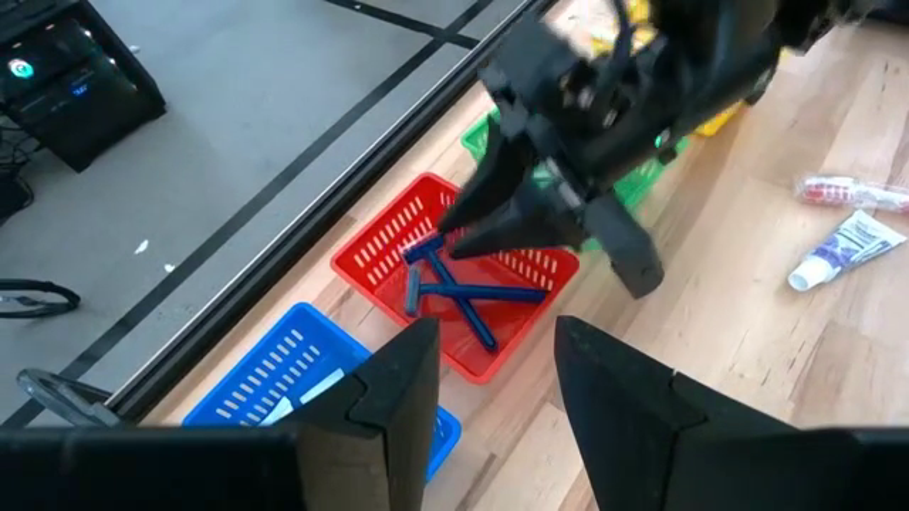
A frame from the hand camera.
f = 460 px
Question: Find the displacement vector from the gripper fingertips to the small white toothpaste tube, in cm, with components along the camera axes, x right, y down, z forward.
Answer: [29.5, -3.4, 23.4]

